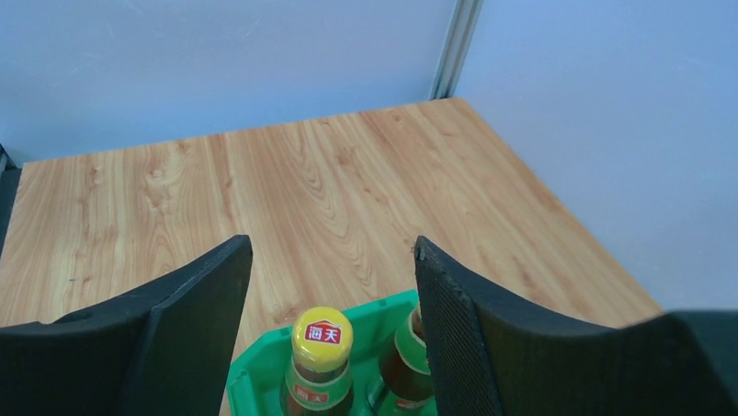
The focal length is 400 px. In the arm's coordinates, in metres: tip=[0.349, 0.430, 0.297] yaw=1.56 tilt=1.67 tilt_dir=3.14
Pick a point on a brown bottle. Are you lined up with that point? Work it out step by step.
Brown bottle: pixel (401, 392)
Spot straight below the gripper: (313, 342)
Gap right in the picture ≈ 0.070 m
Gap up in the picture ≈ 0.011 m (measured parallel to the ground, though from here the point appears below the landing spot)
Picture right, in the arm's axes = (cos(yaw), sin(yaw)) = (cos(1.56), sin(1.56)) = (0.011, 1.000)
Picture up, in the arm's axes = (-sin(yaw), cos(yaw)) = (-1.000, 0.011)
Move = gap right × picture right + gap up × picture up = 0.070 × (0.011, 1.000) + 0.011 × (-1.000, 0.011) = (-0.010, 0.070) m
Target = tip + move = (0.349, 0.430) + (-0.010, 0.070) = (0.339, 0.500) m
Distance to move = √((-0.010)² + 0.070²) = 0.071 m
Lined up (within 0.02 m)? 0.071 ≥ 0.02, so no
